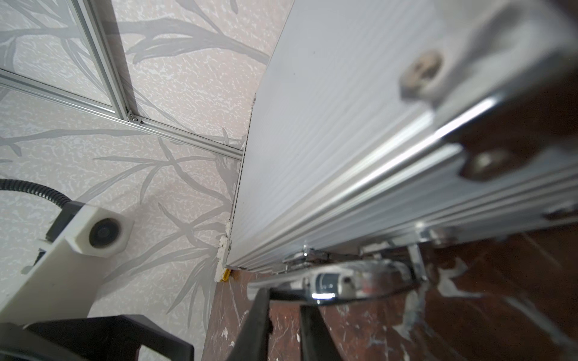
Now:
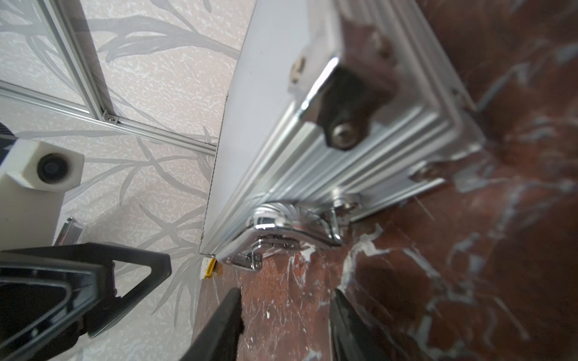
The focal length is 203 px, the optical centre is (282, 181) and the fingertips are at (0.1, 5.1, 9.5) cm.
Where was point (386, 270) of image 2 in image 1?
[477, 320]
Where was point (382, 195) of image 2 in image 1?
[482, 230]
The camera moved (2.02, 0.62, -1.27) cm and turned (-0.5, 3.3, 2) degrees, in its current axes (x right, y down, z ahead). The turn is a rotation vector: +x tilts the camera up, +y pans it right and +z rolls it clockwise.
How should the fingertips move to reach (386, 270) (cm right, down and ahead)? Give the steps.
Match in image 1: (477, 320)
Lens distortion: small
With the camera's turn undone = (477, 320) rotated by (0.5, -3.3, -2) degrees = (459, 304)
Disparity in x = 459 - 386 = 73 px
Pixels from centre = 459 - 282 = 177 px
Depth = (focal length * move right - pixels from centre * move ahead) / disparity = (203 * 2.02 - 177 * (-1.27)) / 73 = (410.06 - (-224.79)) / 73 = 634.85 / 73 = 8.7 cm
Right of the camera ~ 4.5 cm
Down from the camera ~ 3.6 cm
From the fingertips = (right, down, depth) - fingertips = (4.5, 3.6, 8.7) - (0.1, 5.1, 9.5) = (4.4, -1.5, -0.8) cm
Is that point where the fingertips would close? maybe
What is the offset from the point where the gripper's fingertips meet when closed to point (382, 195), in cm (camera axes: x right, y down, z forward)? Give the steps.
Match in image 1: (482, 230)
Lens distortion: small
With the camera's turn undone = (482, 230) rotated by (0.5, -3.3, -2) degrees = (461, 219)
Disparity in x = 461 - 382 = 79 px
Pixels from centre = 461 - 282 = 179 px
Depth = (focal length * move right - pixels from centre * move ahead) / disparity = (203 * 2.02 - 179 * (-1.27)) / 79 = (410.06 - (-227.33)) / 79 = 637.39 / 79 = 8.1 cm
Right of the camera = (x - centre x) * depth / focal length = (382 - 282) * 8.1 / 203 = 4.0 cm
Down from the camera = (y - centre y) * depth / focal length = (195 - 181) * 8.1 / 203 = 0.6 cm
From the fingertips = (right, down, depth) - fingertips = (4.0, 0.6, 8.1) - (0.1, 5.1, 9.5) = (3.9, -4.5, -1.4) cm
Is that point where the fingertips would close? no
